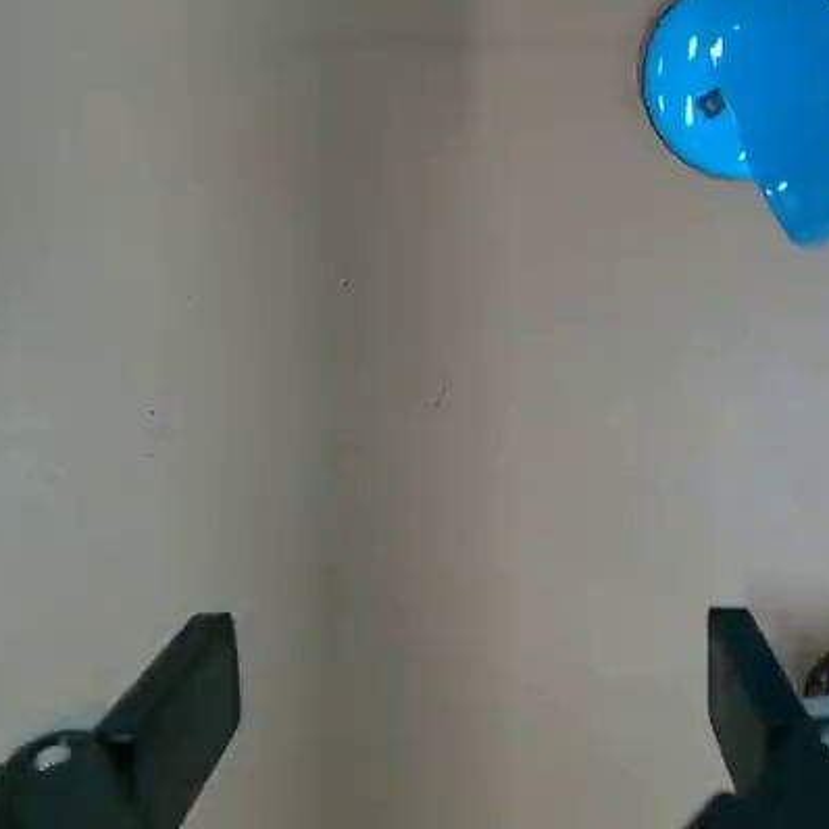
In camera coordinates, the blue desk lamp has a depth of 24.9 cm.
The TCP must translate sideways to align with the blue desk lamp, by 9.7 cm right.
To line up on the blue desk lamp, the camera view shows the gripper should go up.
